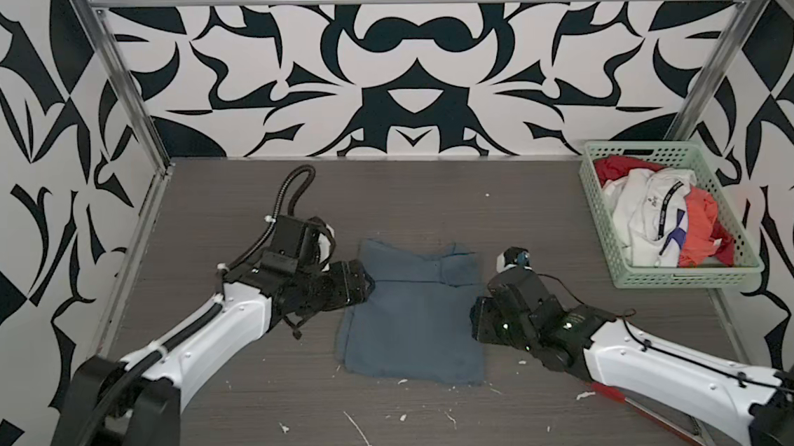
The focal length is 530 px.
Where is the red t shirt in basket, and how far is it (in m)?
(707, 241), 0.999 m
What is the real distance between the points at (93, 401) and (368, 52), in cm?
82.2
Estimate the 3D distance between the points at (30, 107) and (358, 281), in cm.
58.8
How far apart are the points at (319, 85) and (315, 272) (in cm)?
51.5
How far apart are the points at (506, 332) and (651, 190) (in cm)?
52.4
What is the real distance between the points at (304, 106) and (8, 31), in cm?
53.2
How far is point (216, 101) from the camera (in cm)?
115.3
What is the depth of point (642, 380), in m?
0.55
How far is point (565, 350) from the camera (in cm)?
62.4
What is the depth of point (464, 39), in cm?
105.4
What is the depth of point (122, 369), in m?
0.47
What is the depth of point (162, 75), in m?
1.12
